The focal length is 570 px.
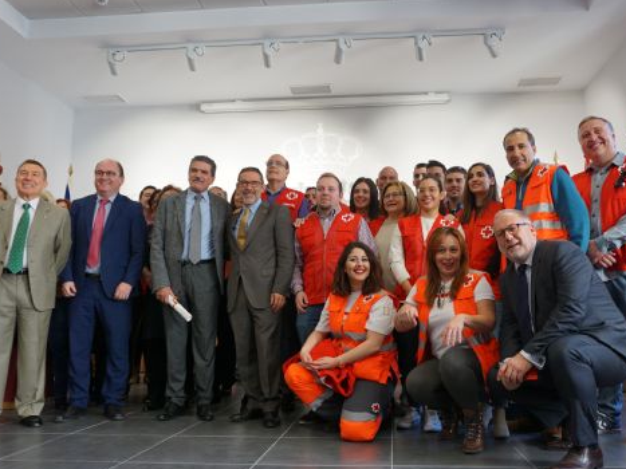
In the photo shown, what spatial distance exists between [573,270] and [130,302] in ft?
8.74

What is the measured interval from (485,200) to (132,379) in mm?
3864

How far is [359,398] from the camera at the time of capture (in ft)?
9.02

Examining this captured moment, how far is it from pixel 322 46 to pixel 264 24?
686mm

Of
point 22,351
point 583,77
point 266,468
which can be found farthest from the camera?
point 583,77

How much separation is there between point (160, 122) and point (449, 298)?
5814mm

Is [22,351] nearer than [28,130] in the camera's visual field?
Yes

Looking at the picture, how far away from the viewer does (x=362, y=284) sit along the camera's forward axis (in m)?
3.04

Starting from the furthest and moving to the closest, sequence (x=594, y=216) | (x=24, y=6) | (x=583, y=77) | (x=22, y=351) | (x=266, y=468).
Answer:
1. (x=583, y=77)
2. (x=24, y=6)
3. (x=22, y=351)
4. (x=594, y=216)
5. (x=266, y=468)

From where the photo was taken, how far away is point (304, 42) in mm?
5687

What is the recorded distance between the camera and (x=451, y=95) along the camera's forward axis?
23.2 feet

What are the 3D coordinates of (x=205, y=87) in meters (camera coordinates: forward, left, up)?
(6.93, 1.29, 1.77)

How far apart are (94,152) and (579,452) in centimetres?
705

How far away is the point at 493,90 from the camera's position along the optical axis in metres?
6.95

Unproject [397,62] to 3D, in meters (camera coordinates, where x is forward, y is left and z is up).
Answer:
(6.18, -0.93, 1.89)

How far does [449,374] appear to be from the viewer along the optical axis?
8.20 feet

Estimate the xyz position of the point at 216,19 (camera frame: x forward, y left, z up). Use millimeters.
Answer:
(5496, 921, 2063)

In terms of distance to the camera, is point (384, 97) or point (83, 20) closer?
point (83, 20)

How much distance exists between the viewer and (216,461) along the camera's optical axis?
2331 millimetres

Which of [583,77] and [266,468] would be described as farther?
[583,77]

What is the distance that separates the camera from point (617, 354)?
2.14 meters

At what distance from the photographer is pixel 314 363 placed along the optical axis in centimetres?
289

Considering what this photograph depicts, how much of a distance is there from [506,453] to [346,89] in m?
5.34
